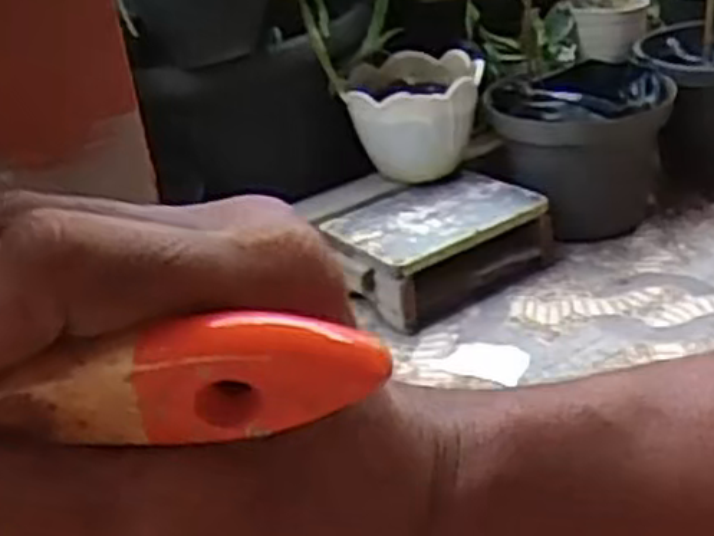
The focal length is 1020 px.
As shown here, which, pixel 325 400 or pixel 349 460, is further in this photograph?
pixel 349 460

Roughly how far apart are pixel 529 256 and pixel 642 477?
110.5 centimetres

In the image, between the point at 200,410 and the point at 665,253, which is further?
the point at 665,253

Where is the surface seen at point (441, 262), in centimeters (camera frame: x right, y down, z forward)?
(10.8, -0.7, 128.8)

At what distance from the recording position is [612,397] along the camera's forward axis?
0.291m

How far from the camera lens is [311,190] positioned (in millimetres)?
1427

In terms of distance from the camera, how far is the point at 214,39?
1.313m

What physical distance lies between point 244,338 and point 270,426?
0.064ft

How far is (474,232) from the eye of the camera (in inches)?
50.81

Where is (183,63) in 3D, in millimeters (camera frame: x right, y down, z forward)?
(-223, -264, 1331)

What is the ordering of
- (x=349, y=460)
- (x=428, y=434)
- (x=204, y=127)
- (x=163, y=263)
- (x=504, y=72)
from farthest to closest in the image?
(x=504, y=72) > (x=204, y=127) > (x=428, y=434) > (x=349, y=460) > (x=163, y=263)

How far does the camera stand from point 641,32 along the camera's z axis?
160.5 centimetres

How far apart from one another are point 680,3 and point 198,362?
1625mm

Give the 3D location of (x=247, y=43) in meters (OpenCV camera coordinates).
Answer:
(-0.141, -0.291, 1.329)

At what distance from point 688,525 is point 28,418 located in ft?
0.587

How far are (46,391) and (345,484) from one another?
0.065 m

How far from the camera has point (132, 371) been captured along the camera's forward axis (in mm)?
192

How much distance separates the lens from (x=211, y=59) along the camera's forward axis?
1.330 meters

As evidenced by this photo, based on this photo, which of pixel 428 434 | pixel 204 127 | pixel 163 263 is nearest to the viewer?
pixel 163 263

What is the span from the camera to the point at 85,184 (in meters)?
0.268

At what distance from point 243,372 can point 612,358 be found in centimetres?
104.8

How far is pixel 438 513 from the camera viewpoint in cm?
25.0
